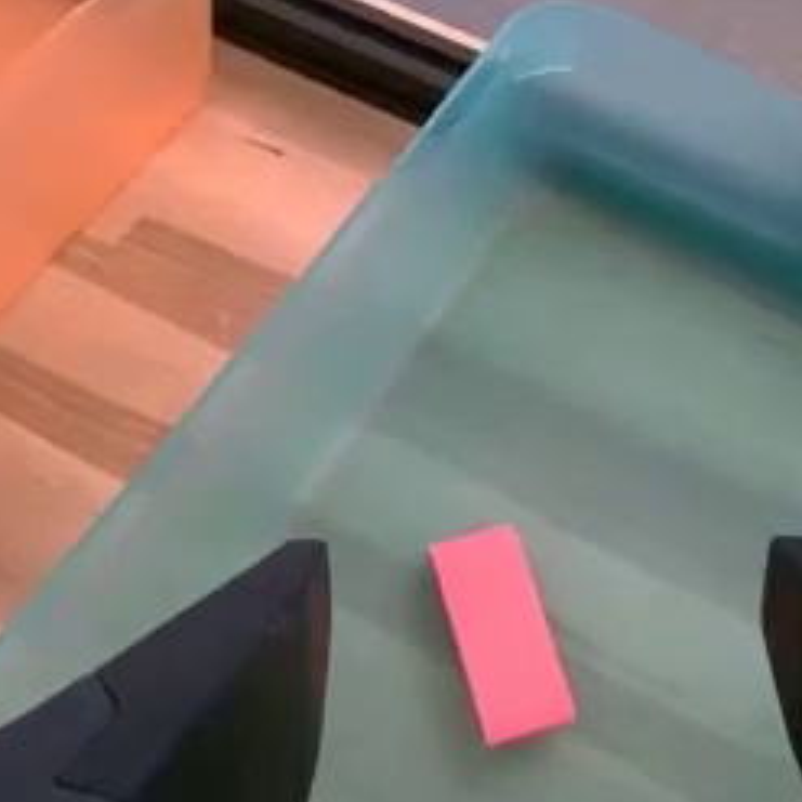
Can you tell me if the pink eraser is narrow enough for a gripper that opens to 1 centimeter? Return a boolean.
False

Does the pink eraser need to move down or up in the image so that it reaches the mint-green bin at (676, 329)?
up

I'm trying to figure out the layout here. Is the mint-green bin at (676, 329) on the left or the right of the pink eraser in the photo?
right

